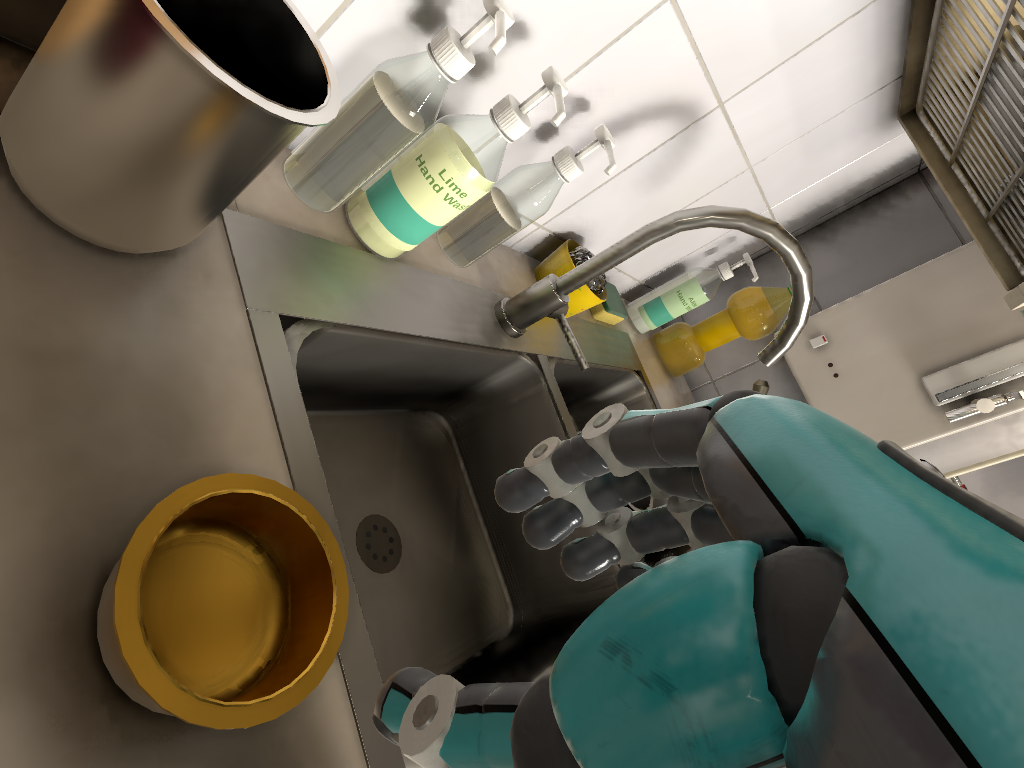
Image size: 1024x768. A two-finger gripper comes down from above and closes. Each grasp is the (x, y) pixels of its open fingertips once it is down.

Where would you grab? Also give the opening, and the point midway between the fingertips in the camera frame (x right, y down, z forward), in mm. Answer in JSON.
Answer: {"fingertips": [[168, 476], [192, 546]], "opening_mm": 34, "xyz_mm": [-153, 59, 266]}

